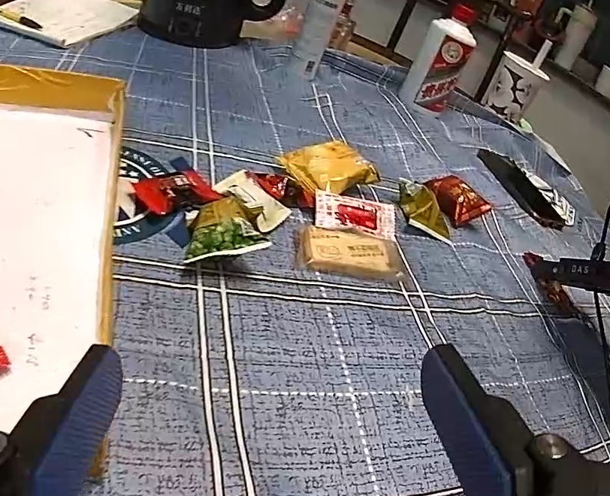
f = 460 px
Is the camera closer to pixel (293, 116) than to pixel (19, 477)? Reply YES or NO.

NO.

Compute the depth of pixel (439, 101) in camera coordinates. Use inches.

26.5

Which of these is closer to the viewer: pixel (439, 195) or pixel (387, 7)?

pixel (439, 195)

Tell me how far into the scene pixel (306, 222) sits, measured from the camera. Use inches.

14.4

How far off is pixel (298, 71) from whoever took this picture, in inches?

23.7

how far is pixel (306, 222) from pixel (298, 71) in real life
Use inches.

12.7

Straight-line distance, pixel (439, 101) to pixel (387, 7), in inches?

42.0

